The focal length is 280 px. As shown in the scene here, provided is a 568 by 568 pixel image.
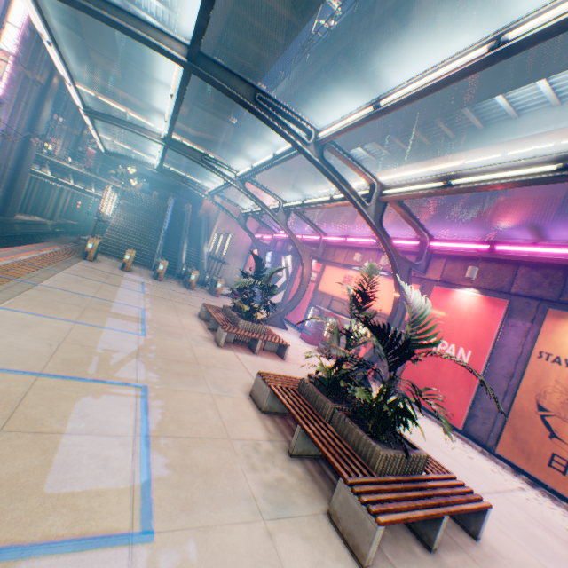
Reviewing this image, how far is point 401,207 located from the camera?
9.96 meters

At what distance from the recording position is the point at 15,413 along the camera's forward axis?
374cm

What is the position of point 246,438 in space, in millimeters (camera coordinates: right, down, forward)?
(-660, 2710, 4969)

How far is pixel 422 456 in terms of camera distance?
15.5 ft

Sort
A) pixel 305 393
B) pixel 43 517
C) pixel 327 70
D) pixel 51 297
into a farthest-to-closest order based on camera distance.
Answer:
pixel 327 70
pixel 51 297
pixel 305 393
pixel 43 517

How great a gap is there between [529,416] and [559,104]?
1499 cm

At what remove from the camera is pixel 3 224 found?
22406 millimetres

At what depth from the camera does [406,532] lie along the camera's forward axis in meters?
4.12

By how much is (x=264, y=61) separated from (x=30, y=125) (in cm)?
1924

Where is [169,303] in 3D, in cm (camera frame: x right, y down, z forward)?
(-532, 89, 1325)

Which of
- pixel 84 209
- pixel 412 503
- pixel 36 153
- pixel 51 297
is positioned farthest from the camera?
pixel 84 209

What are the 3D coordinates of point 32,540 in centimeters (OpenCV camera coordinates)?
(-218, 221, 246)

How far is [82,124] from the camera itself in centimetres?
3431

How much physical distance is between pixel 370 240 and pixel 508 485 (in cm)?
974

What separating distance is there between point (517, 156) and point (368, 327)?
724 inches

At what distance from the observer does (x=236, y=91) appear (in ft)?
22.8

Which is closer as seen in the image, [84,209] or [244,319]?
[244,319]

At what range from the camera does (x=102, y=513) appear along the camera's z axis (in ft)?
9.45

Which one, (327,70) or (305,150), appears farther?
(327,70)

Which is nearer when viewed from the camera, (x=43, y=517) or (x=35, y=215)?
(x=43, y=517)

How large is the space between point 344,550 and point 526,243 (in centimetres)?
889

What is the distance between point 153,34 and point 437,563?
34.3 ft

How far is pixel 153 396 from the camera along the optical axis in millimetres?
5258
